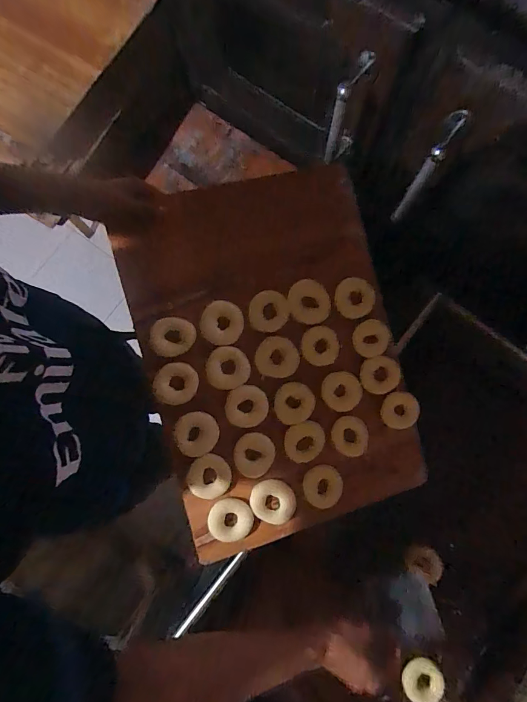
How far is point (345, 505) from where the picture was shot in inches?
25.17

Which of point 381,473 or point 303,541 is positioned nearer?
point 381,473

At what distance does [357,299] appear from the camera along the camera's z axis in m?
0.658

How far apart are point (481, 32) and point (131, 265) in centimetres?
62.8

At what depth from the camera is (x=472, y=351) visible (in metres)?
0.757

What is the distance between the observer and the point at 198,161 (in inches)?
41.91

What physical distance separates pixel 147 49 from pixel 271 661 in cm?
131.4

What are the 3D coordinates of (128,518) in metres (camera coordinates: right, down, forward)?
(-0.510, 0.634, 1.385)

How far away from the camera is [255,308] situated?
0.629 meters

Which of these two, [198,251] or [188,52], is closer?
[198,251]

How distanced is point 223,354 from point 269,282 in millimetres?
149

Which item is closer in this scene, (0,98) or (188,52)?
(0,98)

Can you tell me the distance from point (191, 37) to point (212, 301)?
70.4 cm

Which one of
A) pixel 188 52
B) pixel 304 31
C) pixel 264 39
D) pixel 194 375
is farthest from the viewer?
pixel 188 52

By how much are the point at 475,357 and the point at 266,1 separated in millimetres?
783

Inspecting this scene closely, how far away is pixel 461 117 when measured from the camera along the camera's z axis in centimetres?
59.0

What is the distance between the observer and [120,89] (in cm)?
105.6

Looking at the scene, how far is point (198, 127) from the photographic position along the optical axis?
1.038 meters

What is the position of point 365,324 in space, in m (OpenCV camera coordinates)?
(0.183, -0.047, 0.658)

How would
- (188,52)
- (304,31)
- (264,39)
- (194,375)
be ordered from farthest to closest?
(188,52), (264,39), (304,31), (194,375)

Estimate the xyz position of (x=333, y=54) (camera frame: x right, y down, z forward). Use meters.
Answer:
(0.127, -0.538, 0.666)

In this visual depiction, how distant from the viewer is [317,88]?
0.765 metres

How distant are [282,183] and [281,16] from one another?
30.4cm
